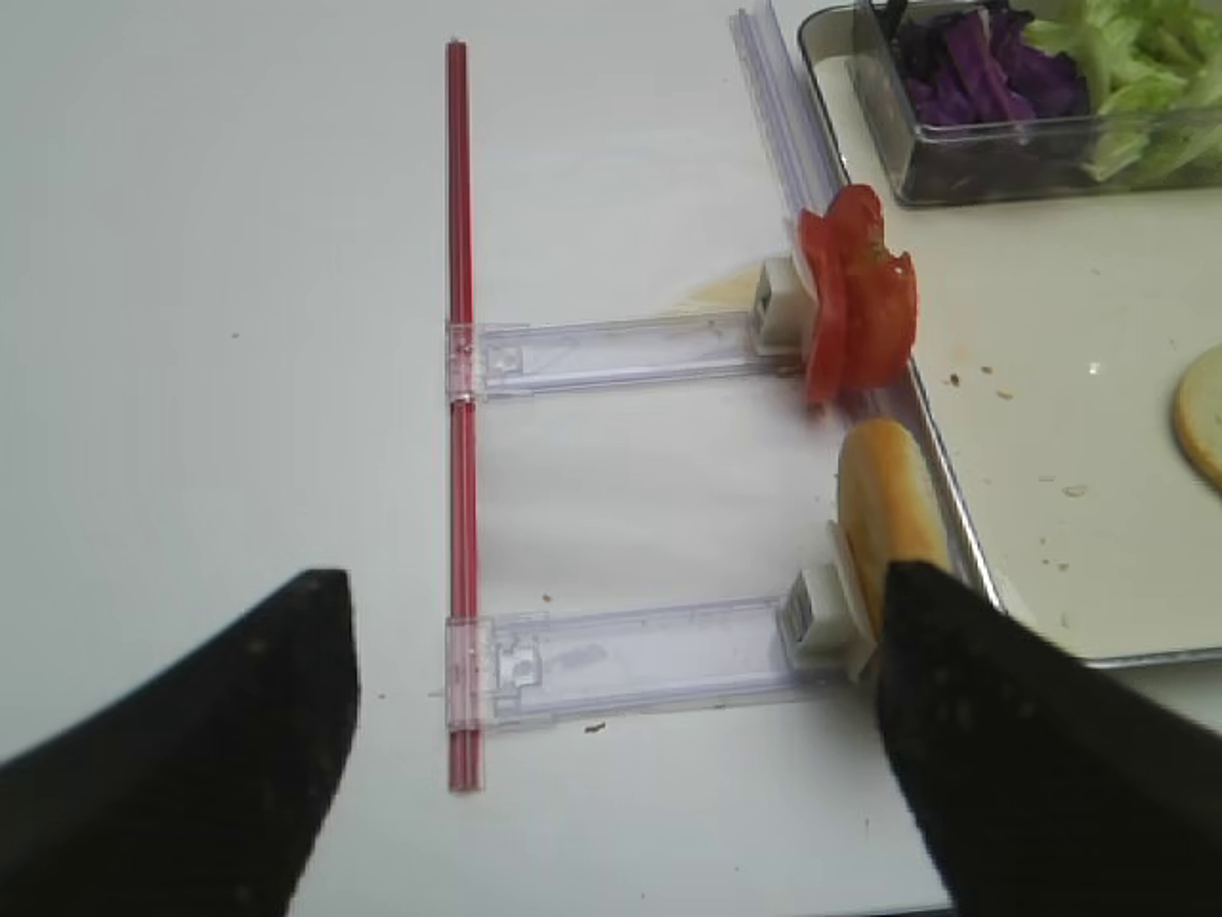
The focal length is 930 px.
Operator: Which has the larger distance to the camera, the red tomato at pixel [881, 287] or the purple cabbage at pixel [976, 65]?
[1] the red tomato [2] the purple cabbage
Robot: [2] the purple cabbage
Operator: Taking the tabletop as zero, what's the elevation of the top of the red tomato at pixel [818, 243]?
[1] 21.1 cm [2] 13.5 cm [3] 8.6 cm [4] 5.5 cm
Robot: [4] 5.5 cm
